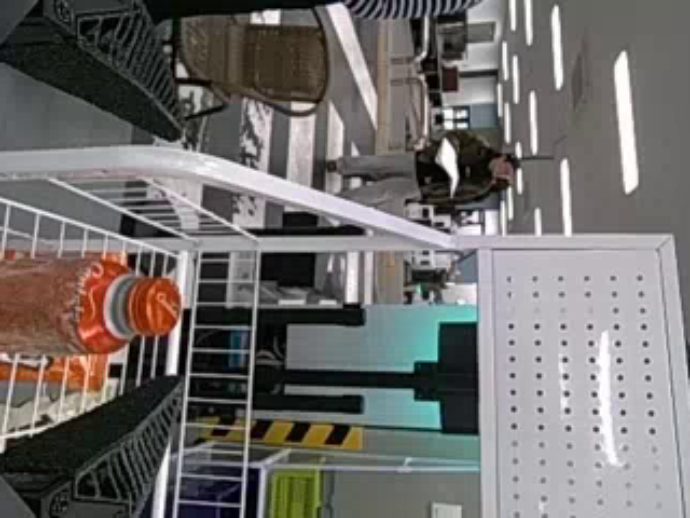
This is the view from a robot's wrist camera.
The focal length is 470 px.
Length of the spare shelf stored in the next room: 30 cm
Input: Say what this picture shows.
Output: A sideways view from a gripper shows a bottle between its dark jaws by a white wire rack, with a person standing in a large indoor room behind.
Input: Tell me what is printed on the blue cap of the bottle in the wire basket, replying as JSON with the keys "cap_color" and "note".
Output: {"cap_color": "orange", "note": "The bottle's cap is orange, not blue, and any print on it is too blurry to read."}
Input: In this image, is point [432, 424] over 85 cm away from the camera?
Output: Yes.
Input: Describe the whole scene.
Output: The photo is turned on its side and looks past white wire racking and a perforated white panel into a large room with rows of ceiling lights. An orange-capped bottle lies near two black gripper fingers. Farther back are a woven brown chair, a person holding something white, and a strip of yellow and black hazard stripes.
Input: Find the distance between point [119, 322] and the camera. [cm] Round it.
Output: About 30 cm.
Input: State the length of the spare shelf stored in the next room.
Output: The spare shelf is 30 cm long.
